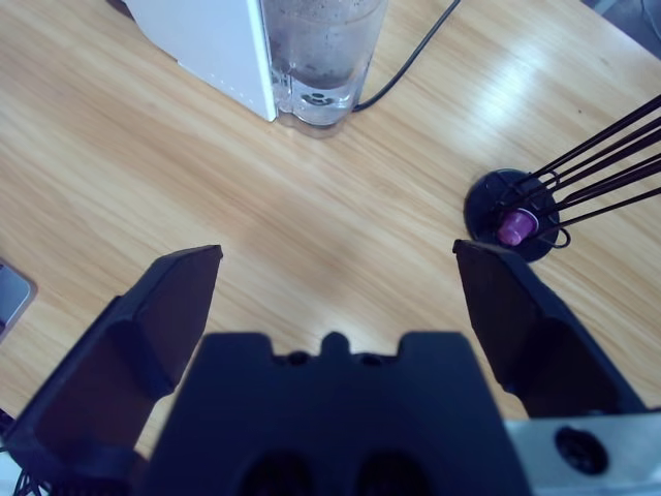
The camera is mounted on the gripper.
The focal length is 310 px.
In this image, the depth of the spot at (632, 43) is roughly 41.3 centimeters.
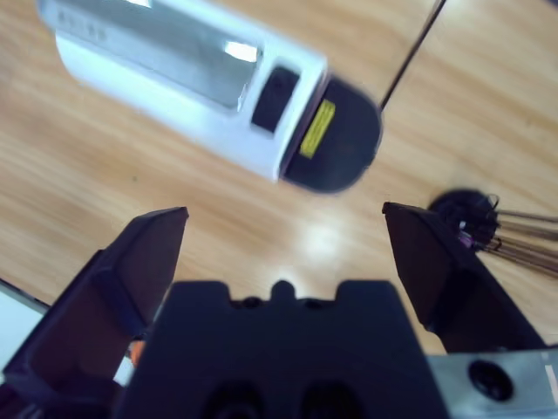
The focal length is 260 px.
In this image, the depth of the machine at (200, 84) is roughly 18.0 centimeters.
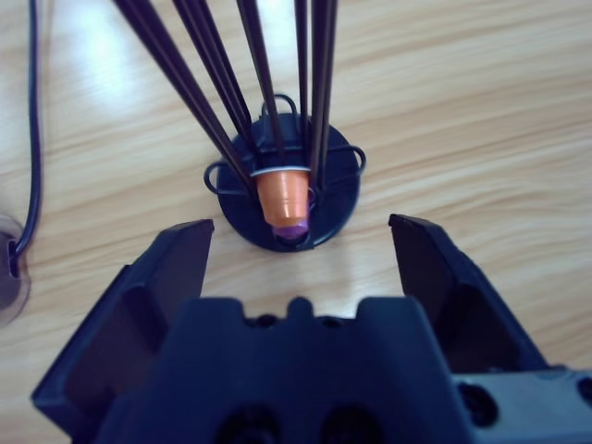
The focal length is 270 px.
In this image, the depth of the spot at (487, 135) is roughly 21.9 centimeters.
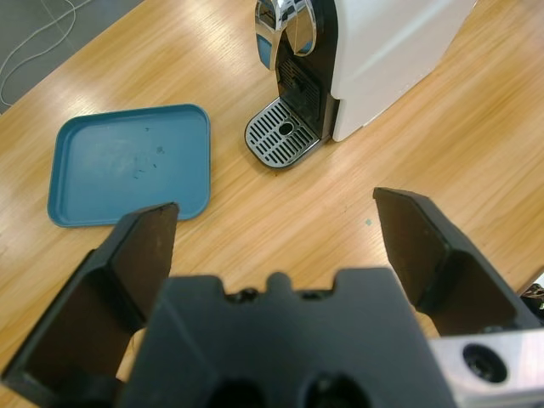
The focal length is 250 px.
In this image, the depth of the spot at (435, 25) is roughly 23.1 centimeters.
